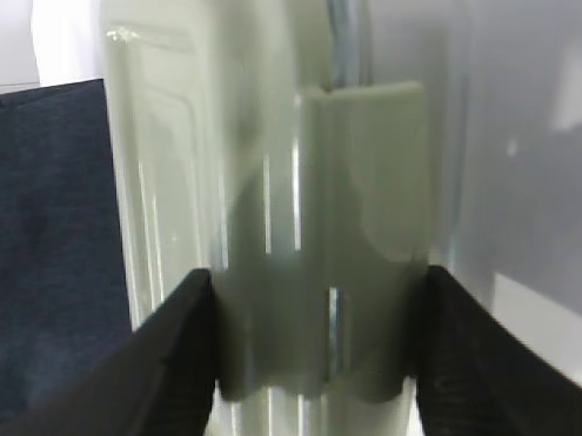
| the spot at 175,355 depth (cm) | 8.6 |
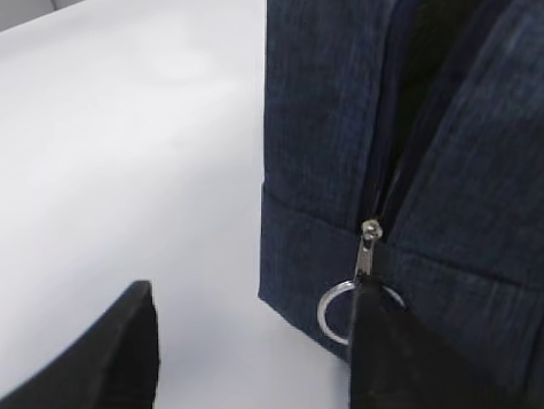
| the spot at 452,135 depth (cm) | 15.5 |
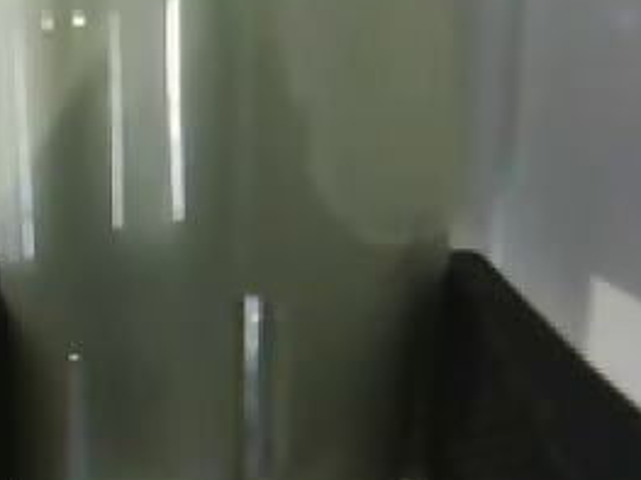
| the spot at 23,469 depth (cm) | 11.3 |
